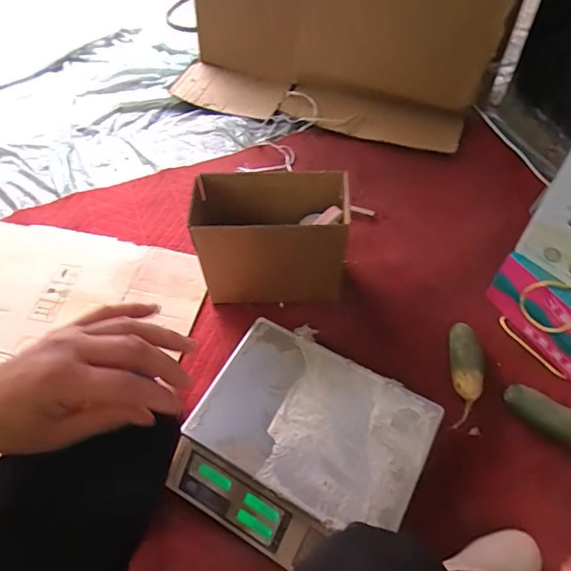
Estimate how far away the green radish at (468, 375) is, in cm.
77.7
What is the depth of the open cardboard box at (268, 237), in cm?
85.8
